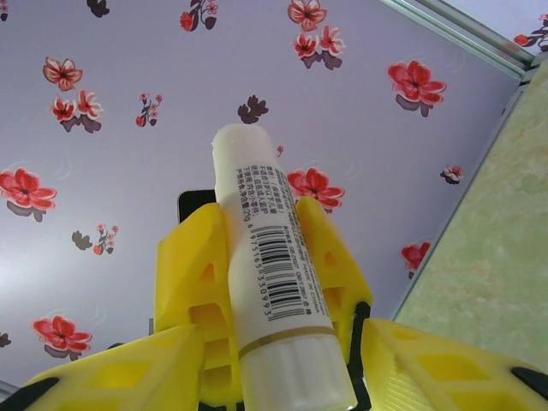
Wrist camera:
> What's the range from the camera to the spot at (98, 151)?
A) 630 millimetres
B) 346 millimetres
A) 630 millimetres
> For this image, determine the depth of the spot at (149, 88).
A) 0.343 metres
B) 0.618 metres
B) 0.618 metres
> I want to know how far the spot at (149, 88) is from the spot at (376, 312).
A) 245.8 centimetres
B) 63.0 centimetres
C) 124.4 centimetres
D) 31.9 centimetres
B) 63.0 centimetres
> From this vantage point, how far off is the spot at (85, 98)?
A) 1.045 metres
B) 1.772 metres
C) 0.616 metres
C) 0.616 metres
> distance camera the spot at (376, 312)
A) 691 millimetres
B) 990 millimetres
A) 691 millimetres
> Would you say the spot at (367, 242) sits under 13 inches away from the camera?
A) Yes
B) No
B) No
